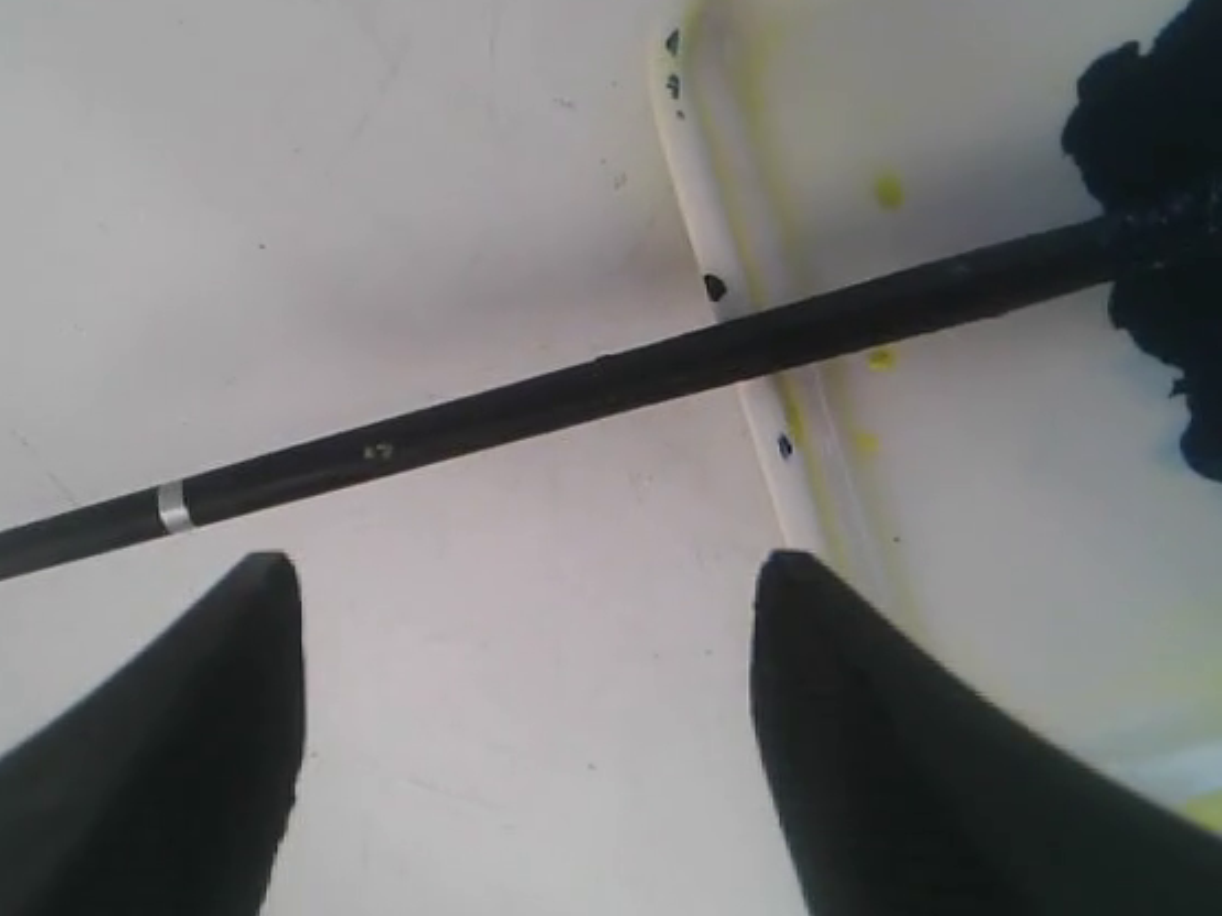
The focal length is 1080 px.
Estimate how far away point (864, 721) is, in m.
0.10
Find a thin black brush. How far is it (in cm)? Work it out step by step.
Position in the image: (540, 399)
Edge pixels: (540, 378), (554, 431)
Apparent span = √((554 − 540)² + (431 − 378)²) = 55 px
Real span ≈ 1.0 cm
Depth = focal length × real span ÷ apparent span = 1080 × 1.0 ÷ 55 = 19.6 cm
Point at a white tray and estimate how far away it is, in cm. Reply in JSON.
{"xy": [729, 304], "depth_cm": 21.3}
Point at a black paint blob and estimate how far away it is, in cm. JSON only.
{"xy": [1157, 192], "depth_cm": 21.8}
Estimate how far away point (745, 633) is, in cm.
22.2
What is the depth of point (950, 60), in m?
0.22
